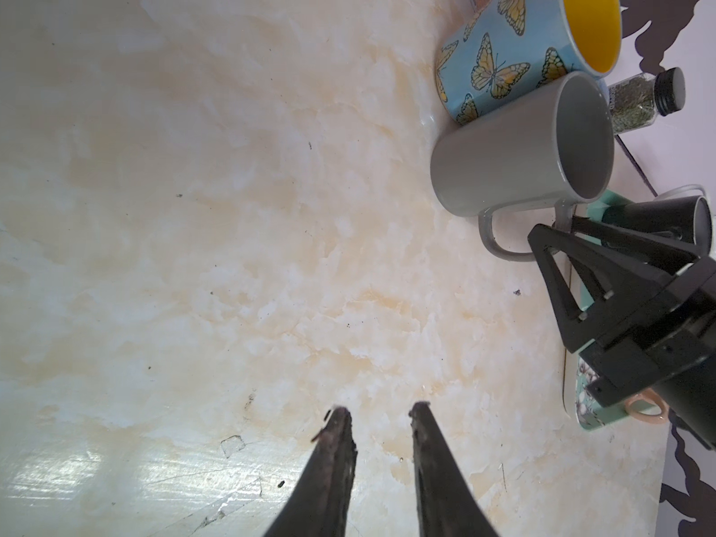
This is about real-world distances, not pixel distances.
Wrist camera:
Q1. How far would I have to move to get from the spot at pixel (392, 339) to the spot at pixel (250, 374) in a straight line? Reply in plain English.
A1. Going straight from the spot at pixel (392, 339) to the spot at pixel (250, 374) covers 113mm.

Q2. Distance of the spot at pixel (296, 396) from the lens? Reply in plain English.
A2. Measured from the camera, the spot at pixel (296, 396) is 222mm away.

Q3. In this photo, does the spot at pixel (250, 374) lie less than 340mm from the point the shot was taken from?
A3. yes

Q4. Camera-wise, the spot at pixel (174, 233) or the spot at pixel (654, 202), which is closer? Reply in plain English.
A4. Looking at the spot at pixel (174, 233) and the spot at pixel (654, 202), the camera sits closer to the spot at pixel (174, 233).

Q5. What's the depth of the spot at pixel (368, 186) in this frame? Reply in plain English.
A5. From the lens, the spot at pixel (368, 186) is about 241mm away.

Q6. Is the gap between the camera and the spot at pixel (392, 339) smaller than 100mm?
A6. no

Q7. How distant is the spot at pixel (654, 202) from the spot at pixel (262, 316)? Reply in plain English.
A7. A string stretched from the spot at pixel (262, 316) to the spot at pixel (654, 202) would measure 502mm.

Q8. How far away does the spot at pixel (262, 316) sit from the point where this was shot? Reply in plain English.
A8. The distance between the lens and the spot at pixel (262, 316) is 209mm.

